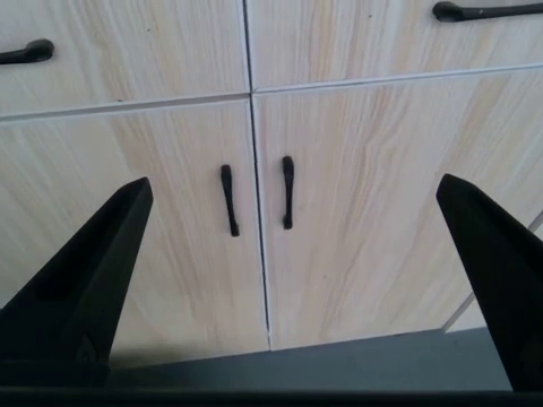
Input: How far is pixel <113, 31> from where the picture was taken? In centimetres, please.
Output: It's about 30.5 cm away.
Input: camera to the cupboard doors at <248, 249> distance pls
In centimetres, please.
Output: The camera is 58.1 cm from the cupboard doors at <248, 249>.
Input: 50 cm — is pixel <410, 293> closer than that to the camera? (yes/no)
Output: no
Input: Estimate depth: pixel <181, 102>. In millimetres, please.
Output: It's about 366 mm away.
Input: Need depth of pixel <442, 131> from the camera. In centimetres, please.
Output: Around 47.2 cm.
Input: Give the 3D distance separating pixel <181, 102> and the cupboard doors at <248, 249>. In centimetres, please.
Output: It comes to 27.9 cm.
